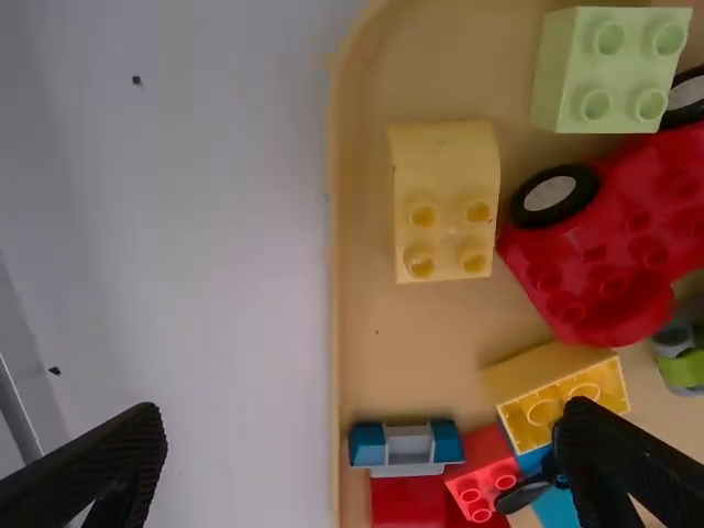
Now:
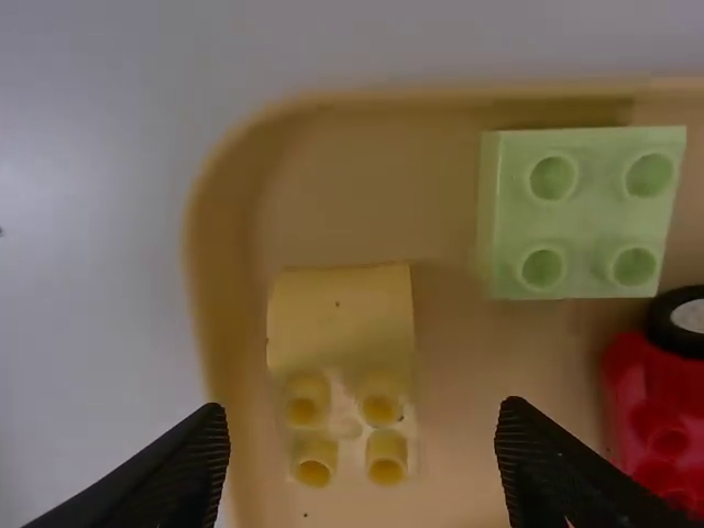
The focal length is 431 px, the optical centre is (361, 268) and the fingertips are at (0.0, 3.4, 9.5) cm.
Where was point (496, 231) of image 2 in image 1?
[568, 78]
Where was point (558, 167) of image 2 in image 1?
[612, 32]
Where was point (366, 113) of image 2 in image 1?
out of view
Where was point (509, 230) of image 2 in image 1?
[578, 77]
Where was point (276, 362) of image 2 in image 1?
[401, 182]
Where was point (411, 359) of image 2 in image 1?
[498, 181]
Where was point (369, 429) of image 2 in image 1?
[468, 229]
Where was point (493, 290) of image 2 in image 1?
[557, 127]
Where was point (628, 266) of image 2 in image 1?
[648, 106]
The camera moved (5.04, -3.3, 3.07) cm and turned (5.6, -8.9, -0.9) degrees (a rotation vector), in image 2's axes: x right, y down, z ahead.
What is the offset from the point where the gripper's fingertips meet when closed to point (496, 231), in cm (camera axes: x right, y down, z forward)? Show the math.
Match in image 1: (568, 78)
Lens distortion: small
With the camera's turn undone = (568, 78) rotated by (-5.6, 8.9, 0.9) degrees = (650, 116)
Disparity in x = 650 - 496 = 154 px
Pixels from centre = 650 - 361 = 289 px
Depth = (focal length × move right - pixels from centre × move ahead) / disparity = (431 × 5.04 - 289 × 3.07) / 154 = (2172.24 - 887.23) / 154 = 1285.01 / 154 = 8.3 cm
Right of the camera = (x - centre x) × depth / focal length = (496 - 361) × 8.3 / 431 = 2.6 cm
Down from the camera = (y - centre y) × depth / focal length = (231 - 268) × 8.3 / 431 = -0.7 cm
From the fingertips = (right, down, depth) - fingertips = (2.6, -0.7, 8.3) - (0.0, 3.4, 9.5) = (2.6, -4.1, -1.2) cm
Between the fingers? no
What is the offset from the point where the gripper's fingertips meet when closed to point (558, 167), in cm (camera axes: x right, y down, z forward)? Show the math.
Match in image 1: (612, 32)
Lens distortion: small
With the camera's turn undone = (612, 32) rotated by (-5.6, 8.9, 0.9) degrees = (699, 67)
Disparity in x = 699 - 558 = 141 px
Pixels from centre = 699 - 361 = 338 px
Depth = (focal length × move right - pixels from centre × move ahead) / disparity = (431 × 5.04 - 338 × 3.07) / 141 = (2172.24 - 1037.66) / 141 = 1134.58 / 141 = 8.0 cm
Right of the camera = (x - centre x) × depth / focal length = (558 - 361) × 8.0 / 431 = 3.7 cm
Down from the camera = (y - centre y) × depth / focal length = (167 - 268) × 8.0 / 431 = -1.9 cm
From the fingertips = (right, down, depth) - fingertips = (3.7, -1.9, 8.0) - (0.0, 3.4, 9.5) = (3.7, -5.3, -1.5) cm
Between the fingers? no
